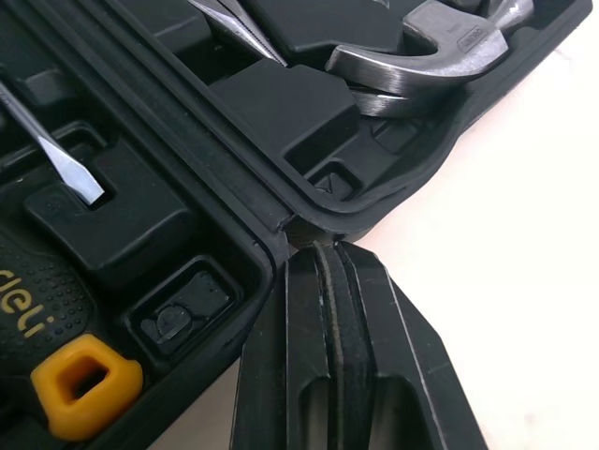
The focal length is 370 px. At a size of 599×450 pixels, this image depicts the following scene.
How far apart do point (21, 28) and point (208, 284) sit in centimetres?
9.2

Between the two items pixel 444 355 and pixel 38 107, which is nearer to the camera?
pixel 444 355

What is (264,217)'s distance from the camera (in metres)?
0.089

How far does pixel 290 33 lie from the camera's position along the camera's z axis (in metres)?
0.114

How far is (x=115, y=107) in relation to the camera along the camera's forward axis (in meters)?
0.098

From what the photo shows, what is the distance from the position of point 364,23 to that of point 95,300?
0.379 ft

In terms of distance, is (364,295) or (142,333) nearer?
(364,295)

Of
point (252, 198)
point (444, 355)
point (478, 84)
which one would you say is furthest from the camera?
point (478, 84)

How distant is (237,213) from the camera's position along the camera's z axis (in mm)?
88

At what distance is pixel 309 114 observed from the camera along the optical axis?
0.105m

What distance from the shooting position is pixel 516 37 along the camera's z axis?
13.3 centimetres

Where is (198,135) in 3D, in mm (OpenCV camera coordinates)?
(-26, -24, 96)

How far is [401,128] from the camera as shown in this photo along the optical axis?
0.125 m

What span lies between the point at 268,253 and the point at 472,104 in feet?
0.280

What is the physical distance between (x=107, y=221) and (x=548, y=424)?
0.433 ft

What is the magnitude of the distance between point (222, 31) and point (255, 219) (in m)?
0.069

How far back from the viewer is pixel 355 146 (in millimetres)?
118

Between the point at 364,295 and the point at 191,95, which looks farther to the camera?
the point at 191,95

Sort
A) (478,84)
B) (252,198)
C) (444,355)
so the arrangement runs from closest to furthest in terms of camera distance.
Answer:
(444,355)
(252,198)
(478,84)

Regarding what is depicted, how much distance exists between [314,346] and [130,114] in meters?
0.078

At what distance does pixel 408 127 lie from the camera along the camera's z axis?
12.5 centimetres

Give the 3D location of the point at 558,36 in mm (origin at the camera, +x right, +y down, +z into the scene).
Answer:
(98, -72, 137)

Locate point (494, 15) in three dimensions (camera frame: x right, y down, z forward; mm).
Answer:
(74, -81, 138)
